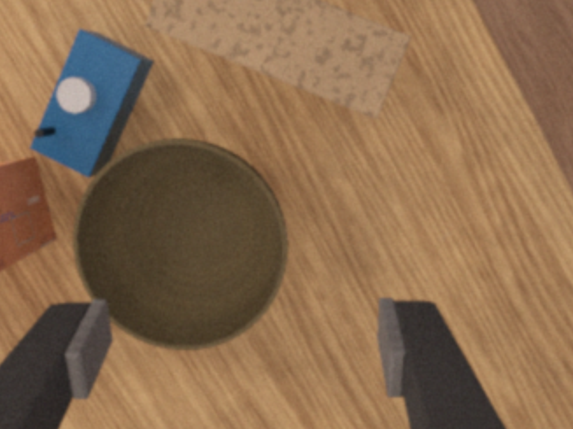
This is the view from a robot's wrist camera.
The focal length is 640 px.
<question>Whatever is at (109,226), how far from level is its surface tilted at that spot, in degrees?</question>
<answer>58</answer>
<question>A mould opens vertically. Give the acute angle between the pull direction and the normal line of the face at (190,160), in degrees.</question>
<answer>48</answer>
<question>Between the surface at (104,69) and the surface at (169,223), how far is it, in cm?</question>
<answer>12</answer>
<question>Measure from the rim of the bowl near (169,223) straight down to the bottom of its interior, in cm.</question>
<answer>6</answer>
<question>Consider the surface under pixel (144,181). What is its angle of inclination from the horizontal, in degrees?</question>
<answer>46</answer>
